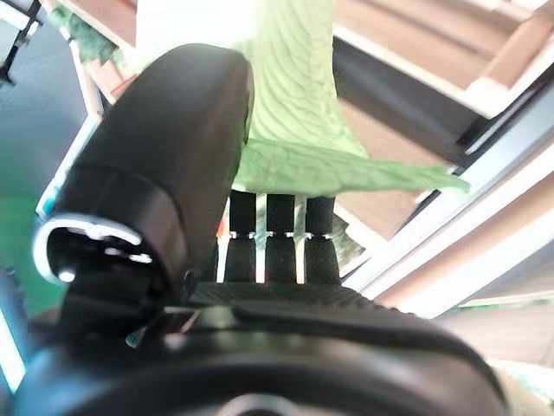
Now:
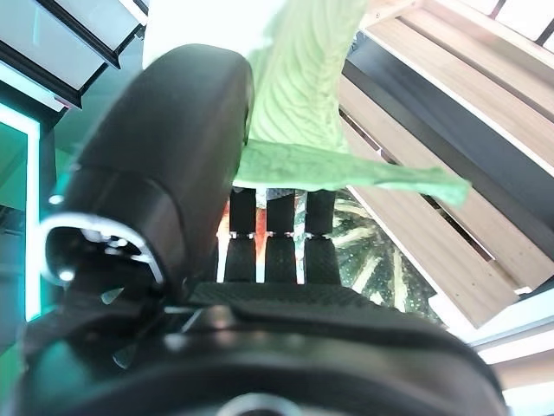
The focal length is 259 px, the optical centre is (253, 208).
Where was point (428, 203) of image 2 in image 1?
hidden
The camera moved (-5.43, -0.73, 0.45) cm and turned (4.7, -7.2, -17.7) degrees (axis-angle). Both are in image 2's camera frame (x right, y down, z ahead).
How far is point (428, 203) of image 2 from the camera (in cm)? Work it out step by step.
Same point in image 1: hidden, so can't triangulate
Depth ≈ 29.0 cm
